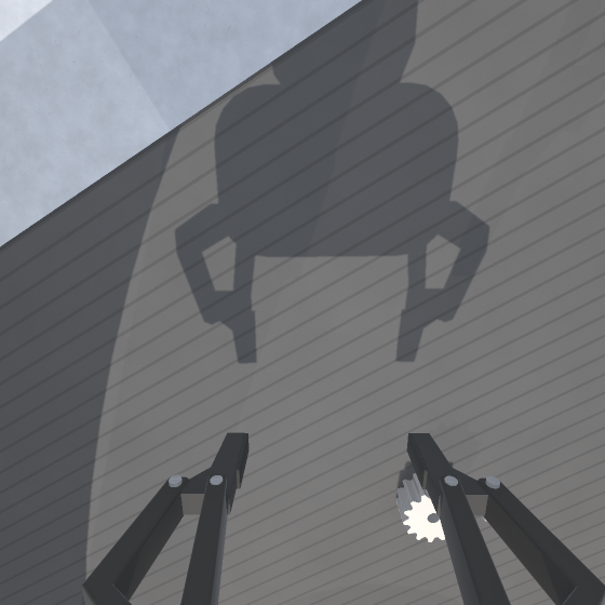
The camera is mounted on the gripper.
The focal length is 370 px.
> If I drew a straight line from the point at (332, 550) to the gear at (418, 511), how long would it be? Roughly is fine.
66 mm
> what is distance between the point at (196, 4) and the point at (593, 322)
Roughly is fine.
1064 mm
> 120 mm — is the gear at (418, 511) closer than that to the camera? Return a boolean.
False
> The point at (17, 582) is further than the point at (400, 339) by how much? Roughly is fine.
45 mm
> The point at (381, 64) is how far from the camera? Roughly is fine.
157 mm
> For the point at (421, 14) and the point at (593, 322), which is farther from the camera?
The point at (593, 322)
> Identify the one closer to the camera: the point at (196, 4) or the point at (332, 550).
The point at (332, 550)
